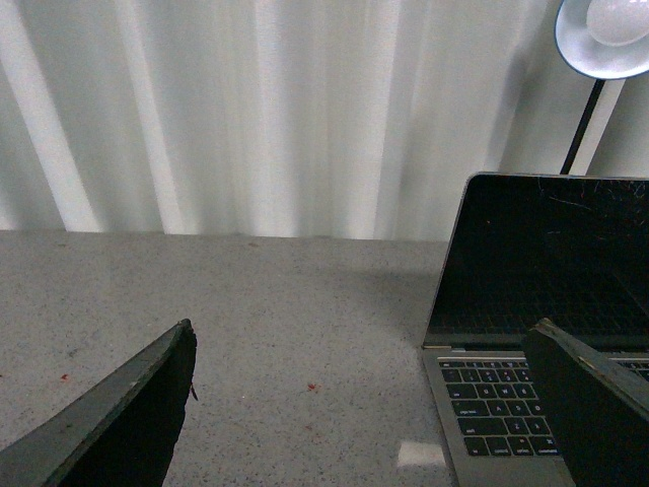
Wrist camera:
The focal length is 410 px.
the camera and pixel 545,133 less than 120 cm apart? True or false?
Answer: true
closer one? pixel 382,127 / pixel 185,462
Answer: pixel 185,462
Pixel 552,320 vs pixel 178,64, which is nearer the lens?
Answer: pixel 552,320
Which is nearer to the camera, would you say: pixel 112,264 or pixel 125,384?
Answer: pixel 125,384
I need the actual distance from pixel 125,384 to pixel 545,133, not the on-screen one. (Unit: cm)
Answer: 62.8
